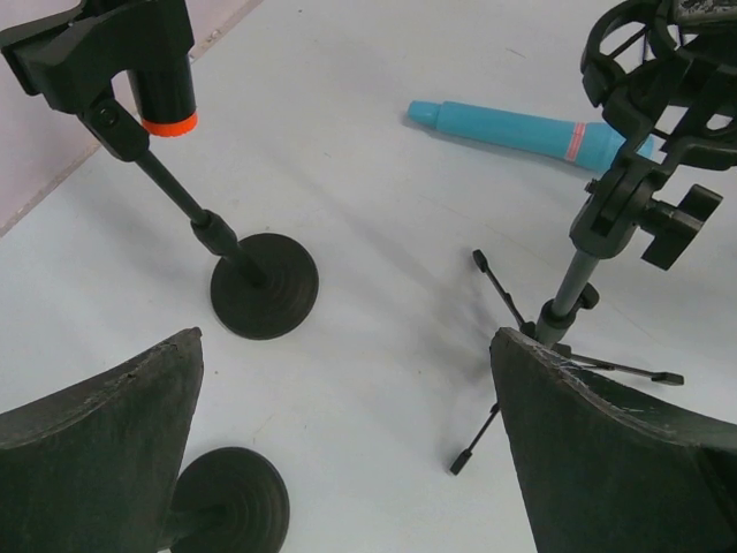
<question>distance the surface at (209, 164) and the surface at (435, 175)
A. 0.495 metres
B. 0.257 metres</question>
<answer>B.</answer>
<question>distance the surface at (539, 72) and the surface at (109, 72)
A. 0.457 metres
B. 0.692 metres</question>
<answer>A.</answer>
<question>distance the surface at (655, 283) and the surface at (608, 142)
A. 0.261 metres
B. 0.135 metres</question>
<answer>B.</answer>
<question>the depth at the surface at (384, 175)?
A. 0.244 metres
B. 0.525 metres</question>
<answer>B.</answer>
